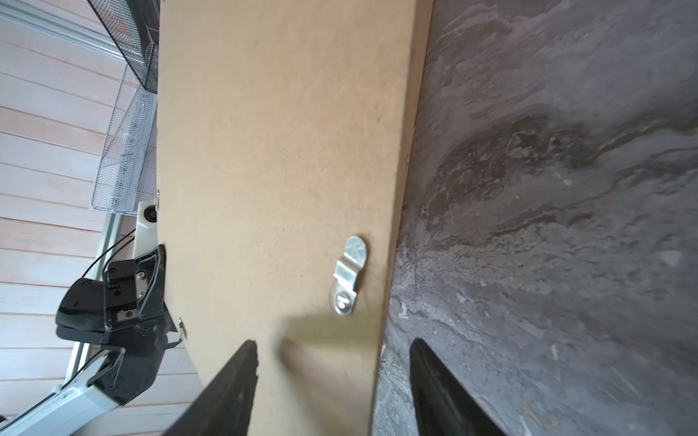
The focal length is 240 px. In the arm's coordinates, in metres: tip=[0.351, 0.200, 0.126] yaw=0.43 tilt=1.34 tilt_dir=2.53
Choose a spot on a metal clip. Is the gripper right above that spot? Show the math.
Metal clip: pixel (352, 262)
Going straight down, the gripper lands at: (329, 352)
Gap right in the picture ≈ 0.039 m
Gap up in the picture ≈ 0.021 m
Picture right, in the arm's axes = (cos(yaw), sin(yaw)) = (cos(0.43), sin(0.43)) = (0.909, 0.417)
Picture up, in the arm's axes = (-sin(yaw), cos(yaw)) = (-0.417, 0.909)
Move = gap right · picture right + gap up · picture up = 0.039 · (0.909, 0.417) + 0.021 · (-0.417, 0.909) = (0.027, 0.035) m
Goal = tip + move = (0.351, 0.200) + (0.027, 0.035) = (0.378, 0.235) m
Length of the move = √(0.027² + 0.035²) = 0.044 m
Lined up (within 0.02 m)? 0.044 ≥ 0.02, so no
